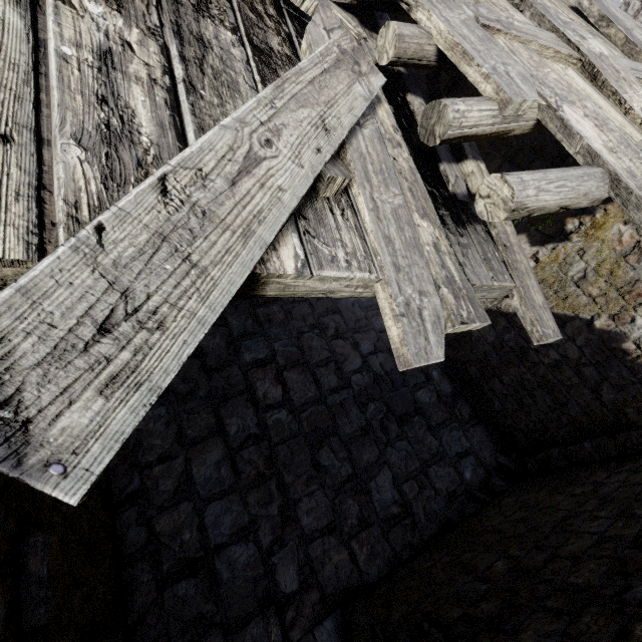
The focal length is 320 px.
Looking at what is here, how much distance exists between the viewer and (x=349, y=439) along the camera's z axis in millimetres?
7723

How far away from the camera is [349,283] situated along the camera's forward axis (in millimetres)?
2189

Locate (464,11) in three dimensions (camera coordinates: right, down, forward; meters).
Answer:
(1.58, -3.40, 3.53)

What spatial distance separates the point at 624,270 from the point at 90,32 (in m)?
8.18

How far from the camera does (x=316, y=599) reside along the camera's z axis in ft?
19.3

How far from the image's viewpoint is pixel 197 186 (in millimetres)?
1478

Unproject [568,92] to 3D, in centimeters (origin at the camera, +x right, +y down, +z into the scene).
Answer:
(248, -229, 322)

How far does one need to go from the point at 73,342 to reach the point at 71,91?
4.01 feet

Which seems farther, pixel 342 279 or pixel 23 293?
pixel 342 279

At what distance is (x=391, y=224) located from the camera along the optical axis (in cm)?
253

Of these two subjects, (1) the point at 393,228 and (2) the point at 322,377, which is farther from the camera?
(2) the point at 322,377

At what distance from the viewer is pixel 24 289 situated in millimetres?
1015

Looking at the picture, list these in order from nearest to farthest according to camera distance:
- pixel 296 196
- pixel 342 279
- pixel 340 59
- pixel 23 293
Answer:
pixel 23 293
pixel 296 196
pixel 342 279
pixel 340 59

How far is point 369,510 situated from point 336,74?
7.58 metres

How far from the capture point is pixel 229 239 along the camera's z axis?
1.48 meters

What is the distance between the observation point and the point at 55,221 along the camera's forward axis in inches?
47.3

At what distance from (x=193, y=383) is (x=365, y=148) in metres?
6.48

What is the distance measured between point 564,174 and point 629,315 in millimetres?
5342

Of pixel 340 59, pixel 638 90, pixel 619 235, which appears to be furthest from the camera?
pixel 619 235

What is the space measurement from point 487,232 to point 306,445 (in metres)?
5.76

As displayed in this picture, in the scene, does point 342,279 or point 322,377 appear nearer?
point 342,279

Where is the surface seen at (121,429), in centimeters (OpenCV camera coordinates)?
(-64, 35, 103)

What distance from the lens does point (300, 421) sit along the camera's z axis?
763 cm
